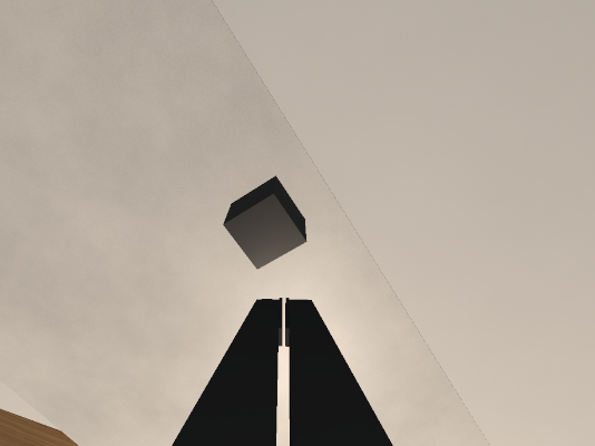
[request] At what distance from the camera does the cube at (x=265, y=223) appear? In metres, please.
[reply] 0.180 metres.
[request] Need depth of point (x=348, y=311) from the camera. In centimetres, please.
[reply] 23.1 centimetres.
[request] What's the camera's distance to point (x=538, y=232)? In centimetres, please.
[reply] 21.4 centimetres.
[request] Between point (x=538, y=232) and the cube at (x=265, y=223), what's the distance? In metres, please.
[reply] 0.141 metres.
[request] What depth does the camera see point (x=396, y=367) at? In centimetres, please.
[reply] 24.7 centimetres.
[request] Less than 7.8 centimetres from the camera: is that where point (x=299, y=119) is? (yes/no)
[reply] No.
